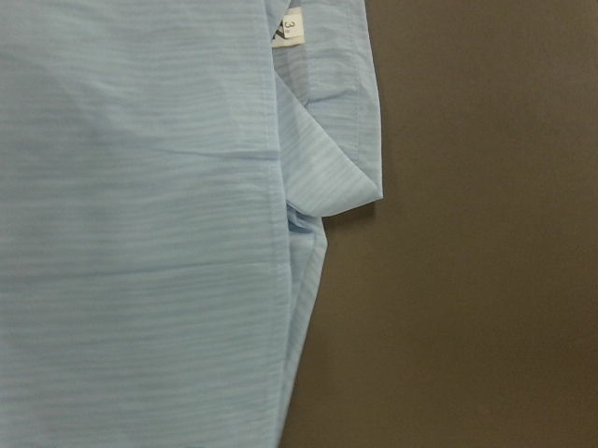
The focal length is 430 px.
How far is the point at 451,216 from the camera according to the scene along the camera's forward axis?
0.252 metres

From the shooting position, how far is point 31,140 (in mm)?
224

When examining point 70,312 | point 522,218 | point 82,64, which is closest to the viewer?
point 70,312

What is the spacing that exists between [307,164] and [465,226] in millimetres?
100

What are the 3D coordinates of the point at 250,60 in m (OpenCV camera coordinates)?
(-0.029, -0.095, 0.252)

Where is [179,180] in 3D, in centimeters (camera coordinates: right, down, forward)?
(-6.3, -2.2, 22.7)

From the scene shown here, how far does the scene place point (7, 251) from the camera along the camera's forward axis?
0.701 ft

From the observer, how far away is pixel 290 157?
23.7 cm

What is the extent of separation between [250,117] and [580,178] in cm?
20.7

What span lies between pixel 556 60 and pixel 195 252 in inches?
10.26

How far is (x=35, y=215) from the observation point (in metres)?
0.217

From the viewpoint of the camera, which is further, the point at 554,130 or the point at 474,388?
the point at 554,130

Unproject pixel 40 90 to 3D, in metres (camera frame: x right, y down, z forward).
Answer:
(-0.138, -0.071, 0.230)

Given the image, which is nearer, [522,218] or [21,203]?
[21,203]

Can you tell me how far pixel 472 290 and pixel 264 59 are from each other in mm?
180

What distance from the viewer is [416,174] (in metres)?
0.254

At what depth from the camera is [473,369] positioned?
0.779 feet

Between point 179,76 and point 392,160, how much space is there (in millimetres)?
131

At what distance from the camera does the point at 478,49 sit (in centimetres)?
27.5

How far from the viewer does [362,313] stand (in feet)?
0.773

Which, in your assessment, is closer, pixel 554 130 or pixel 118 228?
pixel 118 228

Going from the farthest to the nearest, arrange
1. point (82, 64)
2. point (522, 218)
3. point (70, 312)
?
1. point (522, 218)
2. point (82, 64)
3. point (70, 312)

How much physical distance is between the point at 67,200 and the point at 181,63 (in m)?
0.098
